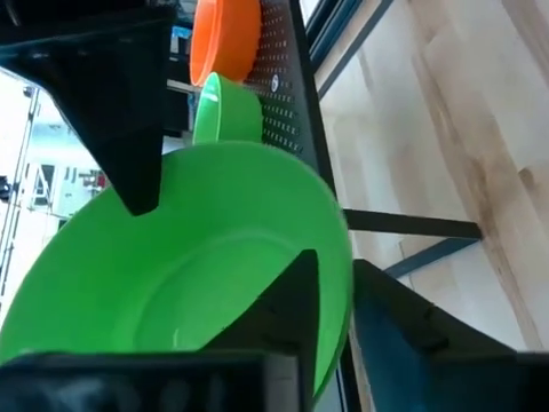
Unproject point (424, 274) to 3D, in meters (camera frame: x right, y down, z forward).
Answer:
(0.147, 0.066, 0.351)

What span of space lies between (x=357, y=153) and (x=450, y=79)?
0.507ft

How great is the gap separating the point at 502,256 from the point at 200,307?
0.794 ft

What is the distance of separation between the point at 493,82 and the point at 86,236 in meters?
0.316

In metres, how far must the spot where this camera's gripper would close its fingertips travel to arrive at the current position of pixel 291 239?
0.034

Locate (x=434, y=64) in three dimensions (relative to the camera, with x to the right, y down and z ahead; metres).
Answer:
(0.160, -0.141, 0.359)

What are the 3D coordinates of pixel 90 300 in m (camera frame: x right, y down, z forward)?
(-0.075, 0.039, 0.156)

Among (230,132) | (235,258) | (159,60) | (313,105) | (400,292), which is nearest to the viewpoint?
(400,292)

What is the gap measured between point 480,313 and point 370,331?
0.263 m

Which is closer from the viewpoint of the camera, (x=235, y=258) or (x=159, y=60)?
(x=159, y=60)

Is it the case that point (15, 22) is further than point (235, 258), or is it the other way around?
point (235, 258)

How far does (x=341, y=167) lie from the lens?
50.4cm

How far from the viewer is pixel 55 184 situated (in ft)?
16.348

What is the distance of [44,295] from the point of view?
0.478 ft

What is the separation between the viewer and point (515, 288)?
26.6 centimetres

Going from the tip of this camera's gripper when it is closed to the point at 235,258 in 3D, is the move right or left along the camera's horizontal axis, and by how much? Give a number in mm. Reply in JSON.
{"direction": "left", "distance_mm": 34}

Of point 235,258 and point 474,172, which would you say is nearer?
point 235,258

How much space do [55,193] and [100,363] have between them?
5670mm

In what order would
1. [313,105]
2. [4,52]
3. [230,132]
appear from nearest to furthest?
[4,52], [313,105], [230,132]

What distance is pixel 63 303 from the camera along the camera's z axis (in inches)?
5.89

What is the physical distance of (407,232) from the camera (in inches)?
10.30

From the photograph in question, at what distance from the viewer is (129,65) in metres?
0.133

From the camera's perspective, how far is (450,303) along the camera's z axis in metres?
0.321

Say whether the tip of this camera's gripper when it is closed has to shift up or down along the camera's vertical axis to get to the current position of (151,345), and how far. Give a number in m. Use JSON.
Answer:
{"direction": "down", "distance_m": 0.038}

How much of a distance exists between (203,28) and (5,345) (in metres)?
0.396

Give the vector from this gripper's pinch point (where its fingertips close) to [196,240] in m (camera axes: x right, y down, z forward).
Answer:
(-0.051, -0.005, 0.055)

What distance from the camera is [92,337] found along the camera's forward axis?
0.505ft
